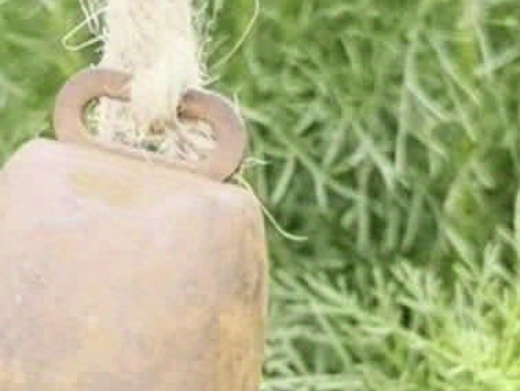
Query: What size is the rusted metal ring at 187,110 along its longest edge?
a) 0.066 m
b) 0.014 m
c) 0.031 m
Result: c
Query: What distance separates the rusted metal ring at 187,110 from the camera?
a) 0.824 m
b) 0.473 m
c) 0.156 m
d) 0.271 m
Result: b
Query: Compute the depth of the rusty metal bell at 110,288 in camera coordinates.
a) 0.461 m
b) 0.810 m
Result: a
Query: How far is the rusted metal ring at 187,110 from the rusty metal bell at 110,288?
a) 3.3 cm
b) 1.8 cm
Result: a
